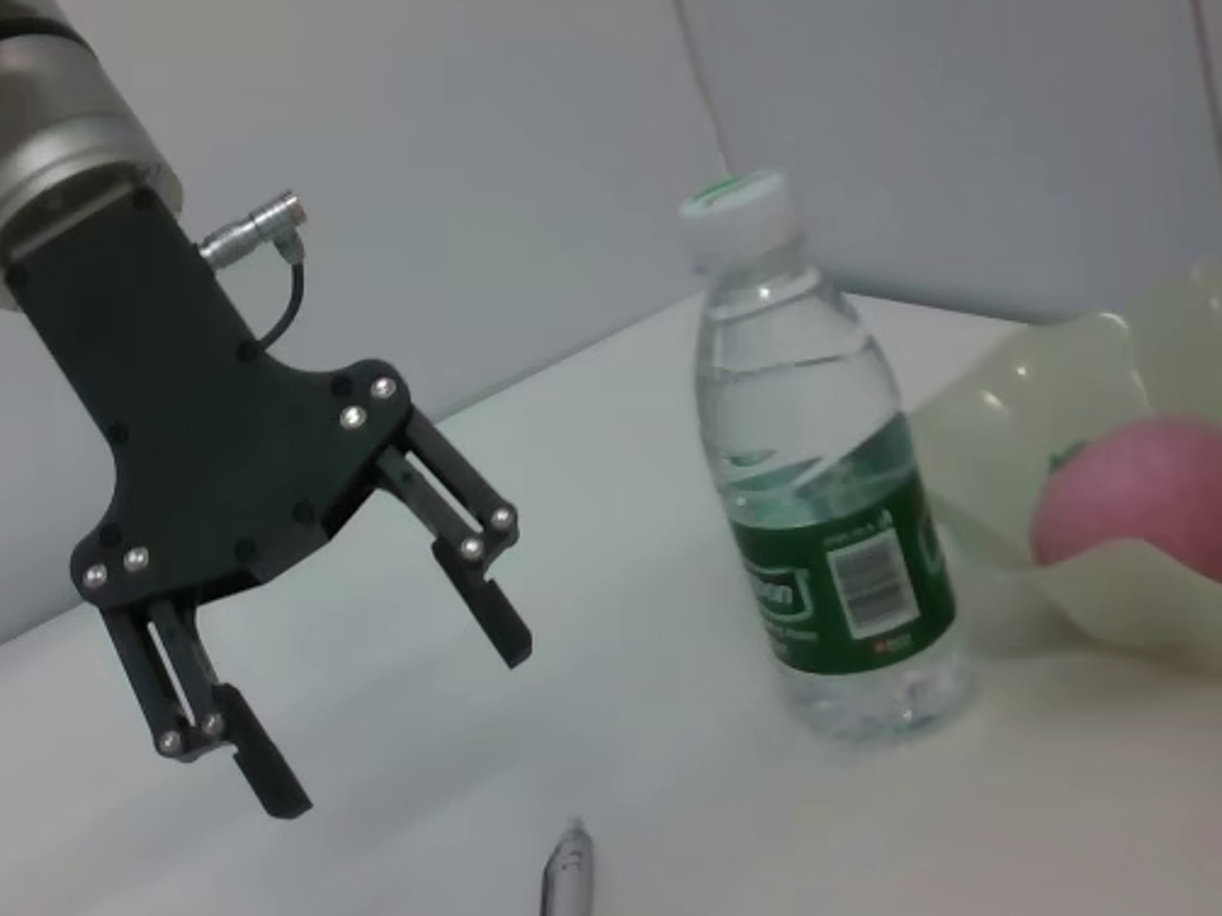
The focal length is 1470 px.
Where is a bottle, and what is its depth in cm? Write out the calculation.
Position in the image: (802, 423)
Edge pixels: (736, 178), (887, 734)
Size in pixels = sqrt((887 - 736)^2 + (734 - 178)^2) = 576 px
Real size: about 17.8 cm
Depth = focal length * real size / size in pixels = 1470 * 17.8 / 576 = 45.4 cm
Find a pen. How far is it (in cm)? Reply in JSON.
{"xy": [572, 866], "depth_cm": 45.2}
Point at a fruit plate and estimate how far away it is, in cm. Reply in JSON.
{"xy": [1067, 385], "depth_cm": 55.2}
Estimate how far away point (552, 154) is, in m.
0.898
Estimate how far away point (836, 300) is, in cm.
42.3
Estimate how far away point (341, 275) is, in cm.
87.1
